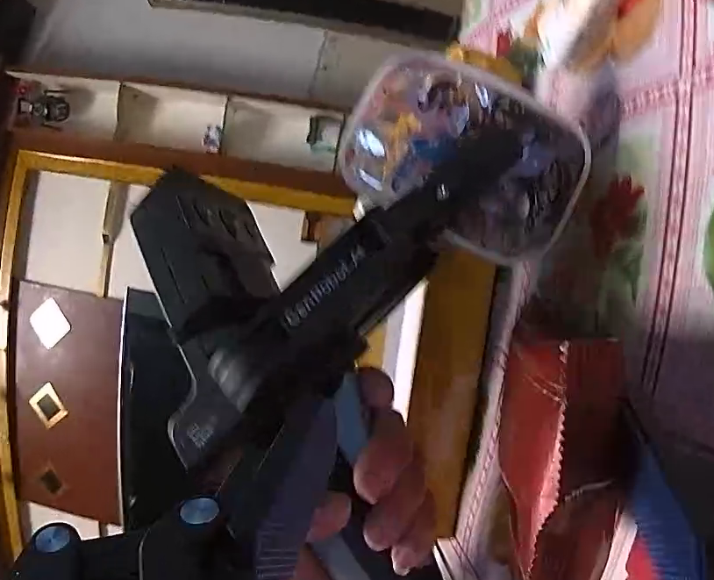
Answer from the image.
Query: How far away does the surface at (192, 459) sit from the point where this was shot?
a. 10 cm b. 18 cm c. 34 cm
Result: b. 18 cm
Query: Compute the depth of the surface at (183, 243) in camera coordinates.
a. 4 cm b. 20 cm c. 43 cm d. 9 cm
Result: b. 20 cm
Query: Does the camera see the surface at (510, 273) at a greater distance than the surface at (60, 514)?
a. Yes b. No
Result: b. No
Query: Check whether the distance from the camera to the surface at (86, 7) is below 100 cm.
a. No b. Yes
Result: a. No
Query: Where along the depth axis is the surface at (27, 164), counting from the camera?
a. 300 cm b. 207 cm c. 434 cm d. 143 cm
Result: b. 207 cm
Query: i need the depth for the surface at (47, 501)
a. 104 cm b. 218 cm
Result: b. 218 cm
